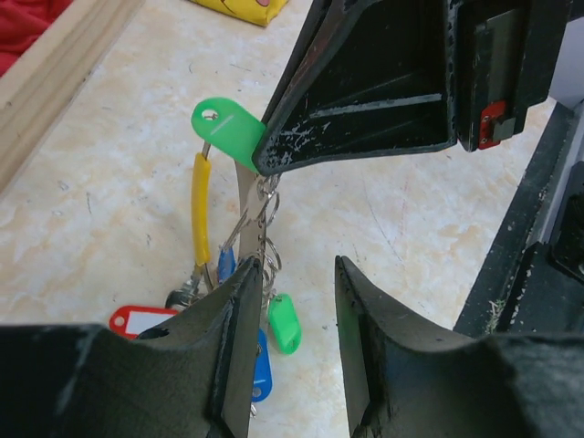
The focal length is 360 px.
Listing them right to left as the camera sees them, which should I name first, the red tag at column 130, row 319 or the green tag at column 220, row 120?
the green tag
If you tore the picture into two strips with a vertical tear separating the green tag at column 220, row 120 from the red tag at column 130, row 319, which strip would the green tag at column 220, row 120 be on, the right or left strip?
right
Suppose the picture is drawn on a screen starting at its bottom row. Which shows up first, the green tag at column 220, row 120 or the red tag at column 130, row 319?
the red tag
